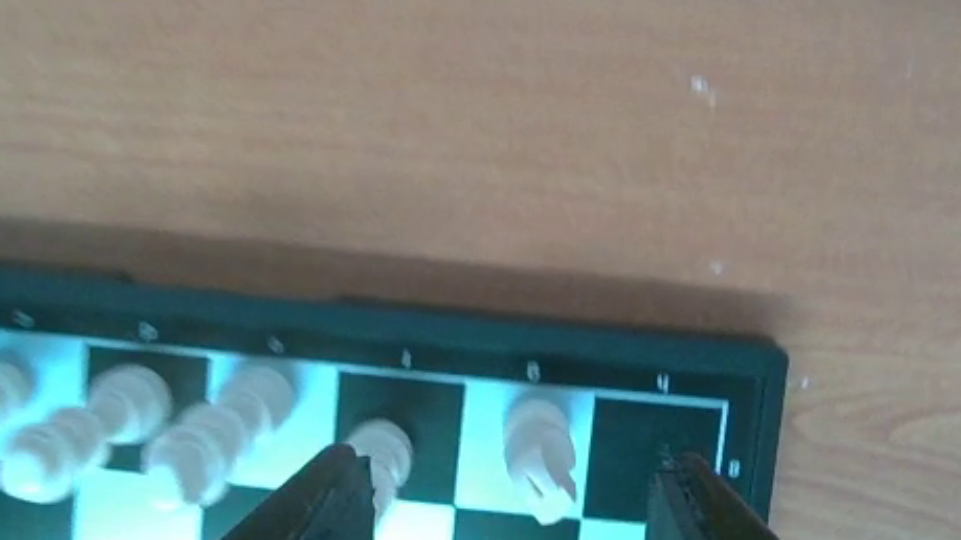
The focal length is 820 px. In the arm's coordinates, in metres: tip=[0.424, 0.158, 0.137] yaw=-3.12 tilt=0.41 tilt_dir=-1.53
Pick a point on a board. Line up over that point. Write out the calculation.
Board: at (467, 312)
Spot straight below the gripper: (525, 327)
Error right in the image: about -0.015 m
Error up in the image: about 0.001 m
Image right, in the arm's axes = (cos(yaw), sin(yaw)) = (cos(-3.12), sin(-3.12)) = (-1.000, -0.022)
Image up, in the arm's axes = (-sin(yaw), cos(yaw)) = (0.022, -1.000)
Move = error right * image right + error up * image up = -0.015 * (-1.000, -0.022) + 0.001 * (0.022, -1.000) = (0.015, -0.001) m
Target = tip + move = (0.424, 0.158) + (0.015, -0.001) = (0.439, 0.157) m
Distance to move = sqrt(0.015^2 + (-0.001)^2) = 0.015 m
Lined up already (within 0.02 m)? 0.015 < 0.02, so yes
